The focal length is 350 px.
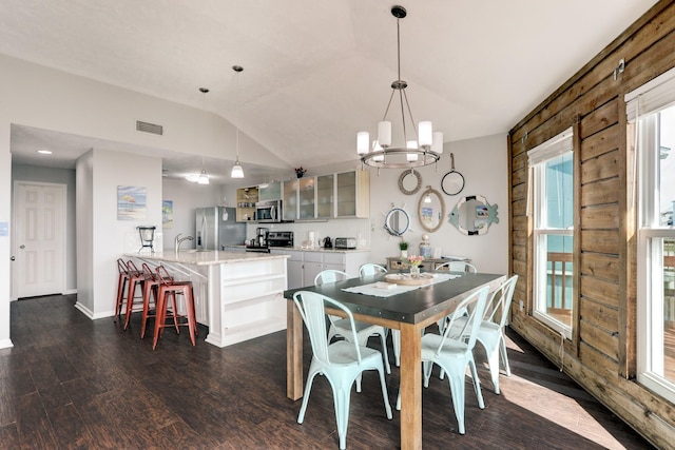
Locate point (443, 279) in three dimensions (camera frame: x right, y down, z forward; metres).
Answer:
(0.93, 0.48, 3.09)

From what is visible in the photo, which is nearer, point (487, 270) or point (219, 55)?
point (219, 55)

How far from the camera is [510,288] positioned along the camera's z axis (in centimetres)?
274

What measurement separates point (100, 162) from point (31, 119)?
1075mm

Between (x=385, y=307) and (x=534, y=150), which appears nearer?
(x=385, y=307)

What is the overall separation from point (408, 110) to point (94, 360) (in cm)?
419

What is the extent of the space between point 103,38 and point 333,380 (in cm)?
381

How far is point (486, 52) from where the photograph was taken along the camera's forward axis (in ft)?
9.34

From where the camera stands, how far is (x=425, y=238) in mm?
4887

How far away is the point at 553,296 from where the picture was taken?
11.6ft

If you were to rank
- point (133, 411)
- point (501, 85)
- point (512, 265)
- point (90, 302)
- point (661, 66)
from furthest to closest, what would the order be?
point (90, 302), point (512, 265), point (501, 85), point (133, 411), point (661, 66)

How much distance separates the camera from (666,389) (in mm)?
1950

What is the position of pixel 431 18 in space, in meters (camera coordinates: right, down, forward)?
(0.72, -1.58, 2.68)

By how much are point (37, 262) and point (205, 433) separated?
599 centimetres

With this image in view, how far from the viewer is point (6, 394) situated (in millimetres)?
2605

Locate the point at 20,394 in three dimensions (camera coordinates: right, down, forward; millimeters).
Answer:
(-2349, 1258, 2598)

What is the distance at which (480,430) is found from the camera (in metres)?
2.10

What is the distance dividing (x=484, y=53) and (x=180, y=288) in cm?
366

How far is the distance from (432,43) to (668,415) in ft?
9.67

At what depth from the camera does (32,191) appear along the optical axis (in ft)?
19.9

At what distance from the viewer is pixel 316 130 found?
527 centimetres

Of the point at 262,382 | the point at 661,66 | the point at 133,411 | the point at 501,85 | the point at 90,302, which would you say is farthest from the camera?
the point at 90,302

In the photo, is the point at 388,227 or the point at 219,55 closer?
the point at 219,55
